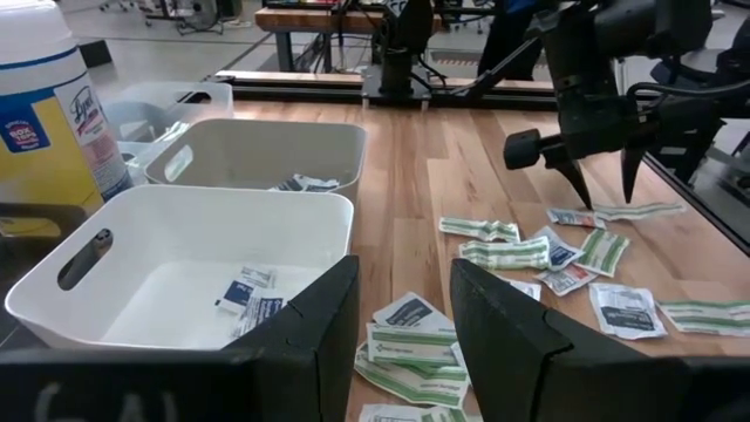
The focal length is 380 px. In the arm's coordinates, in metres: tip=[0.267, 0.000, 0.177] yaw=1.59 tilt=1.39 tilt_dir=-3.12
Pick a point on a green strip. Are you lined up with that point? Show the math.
Green strip: at (415, 396)
Going straight down, the gripper lands: below the picture
Offset right in the picture ≈ 0.017 m
Offset up in the picture ≈ 0.071 m
Picture right, in the arm's axes = (cos(yaw), sin(yaw)) = (cos(1.59), sin(1.59)) = (-0.019, 1.000)
Picture up, in the arm's axes = (-sin(yaw), cos(yaw)) = (-1.000, -0.019)
Move = offset right × picture right + offset up × picture up = 0.017 × (-0.019, 1.000) + 0.071 × (-1.000, -0.019) = (-0.071, 0.016) m
Goal = tip + move = (0.267, 0.000) + (-0.071, 0.016) = (0.196, 0.016) m
Distance to move = √((-0.071)² + 0.016²) = 0.073 m
Lined up (within 0.02 m)? 0.073 ≥ 0.02, so no
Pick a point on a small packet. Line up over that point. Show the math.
Small packet: at (628, 320)
Going straight down, the gripper lands: below the picture
Offset right in the picture ≈ 0.197 m
Offset up in the picture ≈ 0.138 m
Picture right, in the arm's axes = (cos(yaw), sin(yaw)) = (cos(1.59), sin(1.59)) = (-0.019, 1.000)
Picture up, in the arm's axes = (-sin(yaw), cos(yaw)) = (-1.000, -0.019)
Move = offset right × picture right + offset up × picture up = 0.197 × (-0.019, 1.000) + 0.138 × (-1.000, -0.019) = (-0.142, 0.194) m
Goal = tip + move = (0.267, 0.000) + (-0.142, 0.194) = (0.125, 0.194) m
Distance to move = √((-0.142)² + 0.194²) = 0.240 m
Lined up before the move (within 0.02 m)? 0.240 ≥ 0.02, so no
